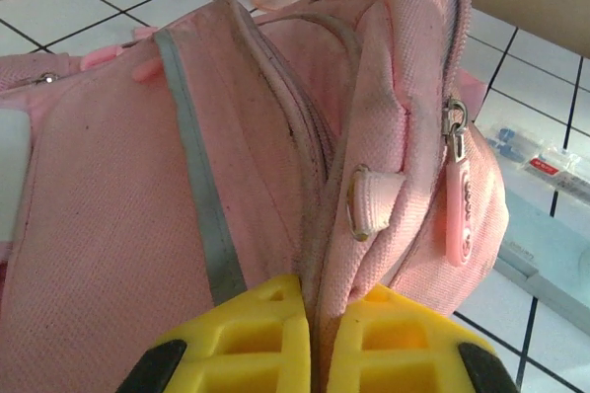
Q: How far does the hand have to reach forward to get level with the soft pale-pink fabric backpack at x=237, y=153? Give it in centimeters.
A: Something like 7 cm.
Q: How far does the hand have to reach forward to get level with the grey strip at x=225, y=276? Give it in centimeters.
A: Something like 3 cm.
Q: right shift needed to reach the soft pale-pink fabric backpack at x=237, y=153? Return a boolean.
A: false
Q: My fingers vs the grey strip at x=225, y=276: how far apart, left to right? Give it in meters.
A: Something like 0.03 m left.
